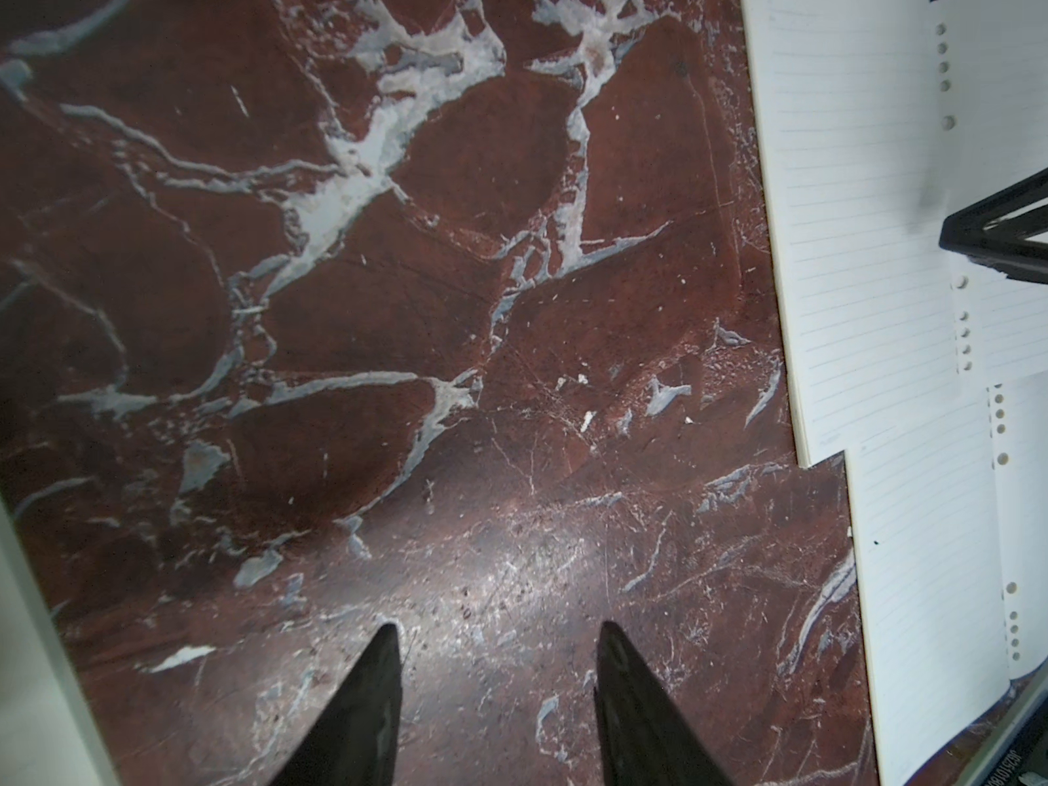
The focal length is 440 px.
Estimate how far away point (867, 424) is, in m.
0.24
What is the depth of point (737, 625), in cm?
20.3
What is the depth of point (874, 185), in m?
0.23
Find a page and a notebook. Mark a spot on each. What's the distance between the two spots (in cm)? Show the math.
Page: pixel (919, 476), depth ≈ 25.6 cm
Notebook: pixel (919, 102), depth ≈ 24.5 cm
Offset in the image plane ≈ 19.8 cm
Depth offset = 25.6 − 24.5 = 1.1 cm
Straight-line distance = √(offset in the image plane² + depth offset²) = √(19.8² + 1.1²) = 19.8 cm
